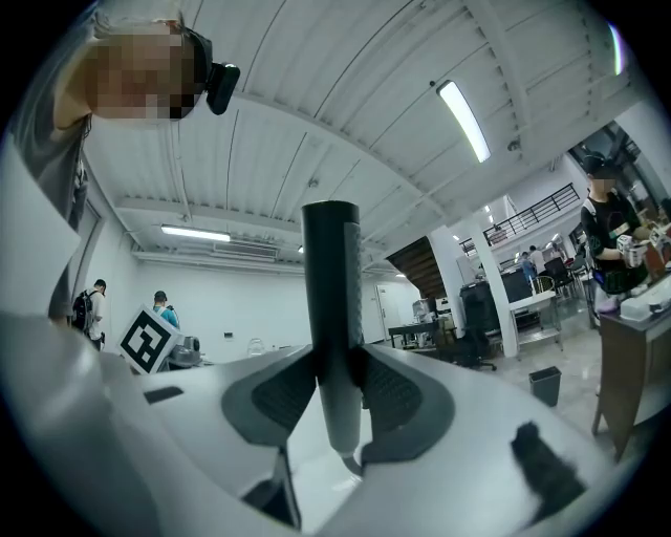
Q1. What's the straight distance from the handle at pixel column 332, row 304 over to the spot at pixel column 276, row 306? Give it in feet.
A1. 13.2

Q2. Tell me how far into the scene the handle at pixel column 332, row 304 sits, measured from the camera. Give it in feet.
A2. 0.3

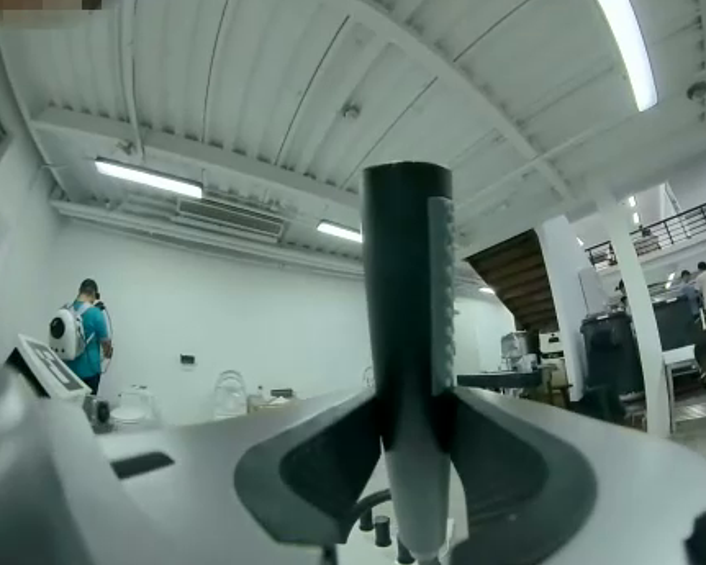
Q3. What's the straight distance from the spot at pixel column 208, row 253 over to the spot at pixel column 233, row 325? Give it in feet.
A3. 3.6

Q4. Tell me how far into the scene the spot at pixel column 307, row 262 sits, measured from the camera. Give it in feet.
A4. 12.4

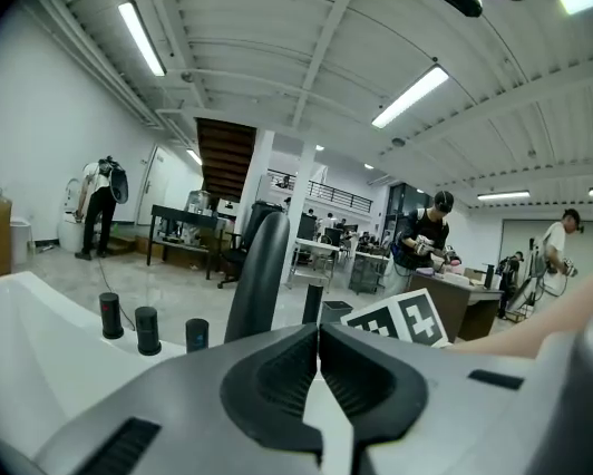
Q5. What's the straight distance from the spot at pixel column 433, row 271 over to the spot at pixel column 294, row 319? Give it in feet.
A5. 4.5

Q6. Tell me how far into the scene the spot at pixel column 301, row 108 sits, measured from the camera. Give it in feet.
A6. 7.4

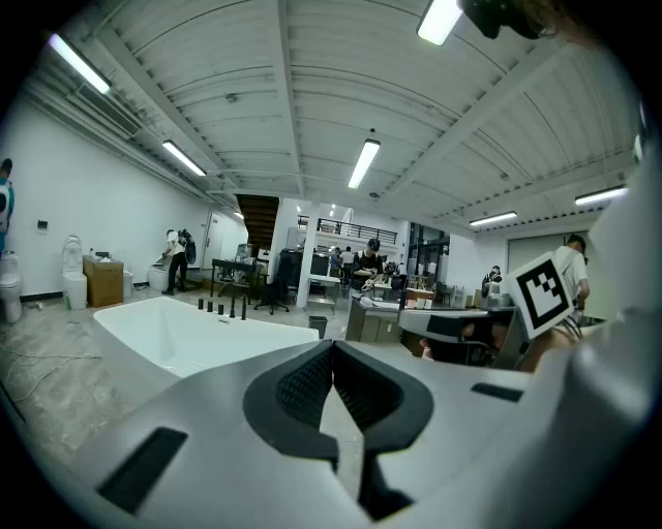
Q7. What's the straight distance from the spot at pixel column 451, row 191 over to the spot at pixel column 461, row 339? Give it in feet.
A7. 12.5

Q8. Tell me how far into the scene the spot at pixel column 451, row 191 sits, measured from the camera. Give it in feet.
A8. 8.5

